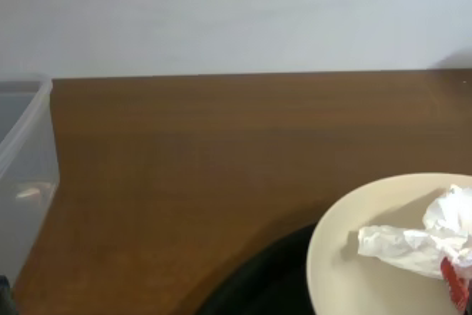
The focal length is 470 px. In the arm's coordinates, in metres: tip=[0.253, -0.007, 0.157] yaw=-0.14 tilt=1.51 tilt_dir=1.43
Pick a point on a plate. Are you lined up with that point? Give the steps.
Plate: pixel (387, 304)
Where the gripper would land if it went straight down: below the picture
Offset right in the picture ≈ 0.092 m
Offset up in the picture ≈ 0.135 m
Picture right, in the arm's axes = (cos(yaw), sin(yaw)) = (cos(-0.14), sin(-0.14)) = (0.990, -0.140)
Picture up, in the arm's axes = (-sin(yaw), cos(yaw)) = (0.140, 0.990)
Move = offset right * picture right + offset up * picture up = 0.092 * (0.990, -0.140) + 0.135 * (0.140, 0.990) = (0.110, 0.121) m
Goal = tip + move = (0.253, -0.007) + (0.110, 0.121) = (0.363, 0.114) m
Length of the move = sqrt(0.110^2 + 0.121^2) = 0.164 m
Lined up (within 0.02 m)? 0.164 >= 0.02, so no
